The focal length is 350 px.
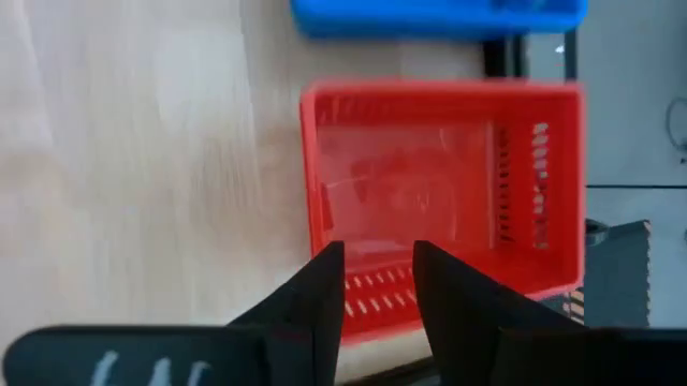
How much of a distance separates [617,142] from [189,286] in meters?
0.35

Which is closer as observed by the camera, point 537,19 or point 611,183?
point 537,19

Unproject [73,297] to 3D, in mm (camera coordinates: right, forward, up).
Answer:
(-133, 167, -49)

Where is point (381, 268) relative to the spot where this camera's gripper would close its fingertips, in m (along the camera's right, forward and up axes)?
(0.012, 0.101, -0.025)

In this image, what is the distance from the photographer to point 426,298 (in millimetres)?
91

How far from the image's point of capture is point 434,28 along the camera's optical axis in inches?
6.75

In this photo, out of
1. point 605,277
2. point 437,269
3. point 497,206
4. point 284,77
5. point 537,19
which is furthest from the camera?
point 605,277

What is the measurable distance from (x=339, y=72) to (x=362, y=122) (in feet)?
0.11

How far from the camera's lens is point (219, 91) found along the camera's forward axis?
18.2 cm

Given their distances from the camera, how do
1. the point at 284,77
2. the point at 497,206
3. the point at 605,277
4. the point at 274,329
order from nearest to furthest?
the point at 274,329
the point at 284,77
the point at 497,206
the point at 605,277

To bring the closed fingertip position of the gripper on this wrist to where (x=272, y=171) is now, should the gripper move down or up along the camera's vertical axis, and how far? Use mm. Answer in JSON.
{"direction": "up", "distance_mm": 33}

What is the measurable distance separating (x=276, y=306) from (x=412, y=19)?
134 millimetres

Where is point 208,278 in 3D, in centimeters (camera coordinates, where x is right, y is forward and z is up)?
(-7.4, 18.7, -4.4)

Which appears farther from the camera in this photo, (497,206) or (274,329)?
(497,206)

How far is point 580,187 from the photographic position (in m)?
0.18

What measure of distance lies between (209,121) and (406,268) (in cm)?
13.9

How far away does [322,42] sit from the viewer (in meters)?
0.20

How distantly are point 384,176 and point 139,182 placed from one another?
5.20 inches

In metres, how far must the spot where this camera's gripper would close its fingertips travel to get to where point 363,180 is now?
0.10

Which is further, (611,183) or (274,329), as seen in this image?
(611,183)

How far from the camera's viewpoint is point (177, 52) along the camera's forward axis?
0.571 ft

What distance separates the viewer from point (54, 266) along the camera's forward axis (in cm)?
16.4

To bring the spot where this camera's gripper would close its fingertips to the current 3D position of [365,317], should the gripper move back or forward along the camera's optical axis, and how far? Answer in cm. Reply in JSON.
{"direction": "forward", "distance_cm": 5.3}

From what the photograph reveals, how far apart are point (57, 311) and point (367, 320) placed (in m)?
0.15

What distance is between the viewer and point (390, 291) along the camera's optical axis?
18.8 cm

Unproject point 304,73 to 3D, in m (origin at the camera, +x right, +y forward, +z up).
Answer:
(-0.023, 0.195, 0.069)

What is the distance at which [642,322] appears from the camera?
0.986 feet
